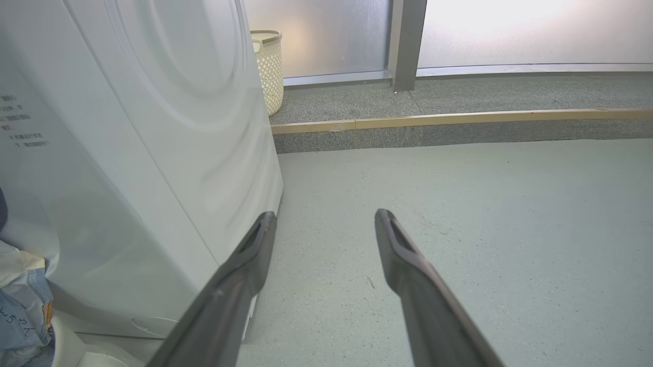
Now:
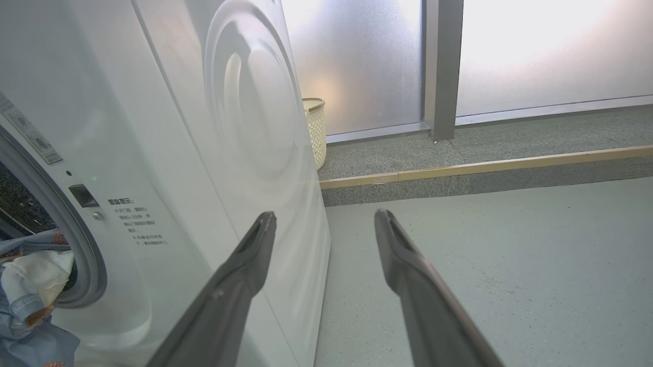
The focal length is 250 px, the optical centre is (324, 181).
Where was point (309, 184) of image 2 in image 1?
[256, 120]
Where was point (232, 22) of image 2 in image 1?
out of view
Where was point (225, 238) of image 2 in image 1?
[130, 149]
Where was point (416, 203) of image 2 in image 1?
[371, 153]
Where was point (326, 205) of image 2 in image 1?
[280, 151]
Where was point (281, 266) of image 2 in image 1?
[215, 196]
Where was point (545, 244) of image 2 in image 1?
[481, 193]
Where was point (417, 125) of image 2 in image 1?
[380, 73]
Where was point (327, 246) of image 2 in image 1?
[278, 189]
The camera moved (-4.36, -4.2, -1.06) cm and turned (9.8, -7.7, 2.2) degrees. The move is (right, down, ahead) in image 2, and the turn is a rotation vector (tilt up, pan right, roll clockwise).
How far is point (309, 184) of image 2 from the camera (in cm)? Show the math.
In image 1: (256, 120)
Lens distortion: small
Without the rotation = (256, 120) rotated by (-9.8, 7.7, -2.2) degrees = (291, 167)
Parallax in x = 291 - 309 = -18 px
Pixels from centre = 291 - 324 = -33 px
Depth = (focal length * move right - pixels from centre * move ahead) / parallax = (250 * (-4.36) - (-33) * (-1.06)) / (-18) = (-1090 - 34.98) / (-18) = -1124.98 / (-18) = 62.5 cm
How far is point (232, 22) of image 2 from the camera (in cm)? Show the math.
In image 1: out of view, so can't triangulate
Depth by eye ~ 30.1 cm
